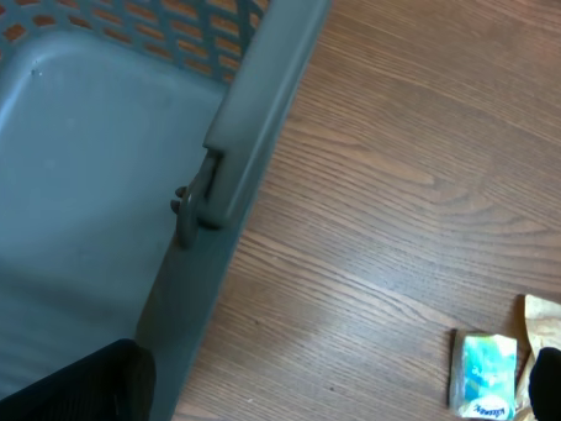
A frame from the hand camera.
Q1. Determine whether the teal packet at column 487, row 374 is narrower than 10 cm. True or false?
A1. True

Q2. How far is the grey basket at column 90, row 161 away from the teal packet at column 487, row 374?
A2. About 39.1 cm

